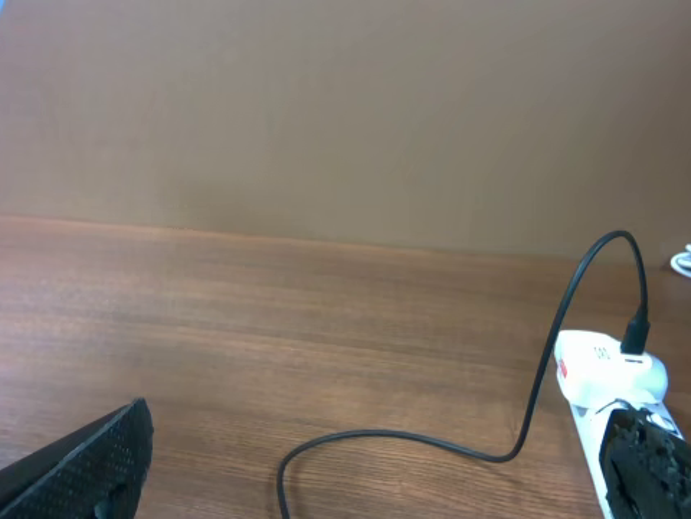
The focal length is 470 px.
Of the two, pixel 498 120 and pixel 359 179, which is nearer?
pixel 498 120

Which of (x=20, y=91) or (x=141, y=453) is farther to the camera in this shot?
(x=20, y=91)

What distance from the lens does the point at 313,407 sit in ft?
1.198

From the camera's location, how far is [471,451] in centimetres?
32.1

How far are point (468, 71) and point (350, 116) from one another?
0.497 ft

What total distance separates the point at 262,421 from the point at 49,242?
18.50 inches

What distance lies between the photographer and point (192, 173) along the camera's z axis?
65.7 centimetres

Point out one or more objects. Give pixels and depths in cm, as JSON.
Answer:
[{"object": "charger", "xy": [613, 369], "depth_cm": 31.7}]

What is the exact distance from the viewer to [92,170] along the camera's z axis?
68.2 cm

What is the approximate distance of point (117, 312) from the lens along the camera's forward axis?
49.1 cm

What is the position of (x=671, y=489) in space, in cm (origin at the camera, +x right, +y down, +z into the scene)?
(5.2, 3.6, 7.0)

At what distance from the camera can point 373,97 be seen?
0.570m

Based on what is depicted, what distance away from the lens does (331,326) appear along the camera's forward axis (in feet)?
1.536

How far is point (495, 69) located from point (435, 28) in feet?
0.278

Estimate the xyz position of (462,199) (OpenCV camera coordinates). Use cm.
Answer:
(15.5, -7.9, 60.5)

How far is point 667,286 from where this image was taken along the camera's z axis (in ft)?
1.804

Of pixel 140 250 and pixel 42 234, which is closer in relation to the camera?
pixel 140 250

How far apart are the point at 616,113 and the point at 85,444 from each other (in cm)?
61.2
